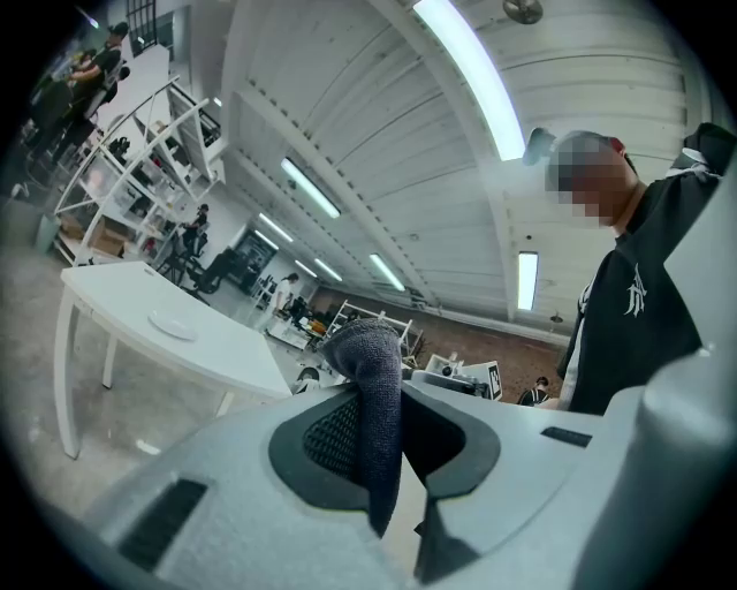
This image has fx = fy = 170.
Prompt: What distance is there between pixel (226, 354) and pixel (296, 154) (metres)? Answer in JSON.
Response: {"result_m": 3.27}

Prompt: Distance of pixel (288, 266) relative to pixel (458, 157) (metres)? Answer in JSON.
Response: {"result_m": 5.86}

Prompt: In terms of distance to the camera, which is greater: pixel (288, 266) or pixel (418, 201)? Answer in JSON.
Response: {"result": "pixel (288, 266)"}

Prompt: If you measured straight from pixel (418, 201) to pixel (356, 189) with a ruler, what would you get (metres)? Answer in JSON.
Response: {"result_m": 1.06}

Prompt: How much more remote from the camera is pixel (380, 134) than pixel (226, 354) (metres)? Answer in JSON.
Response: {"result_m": 1.03}

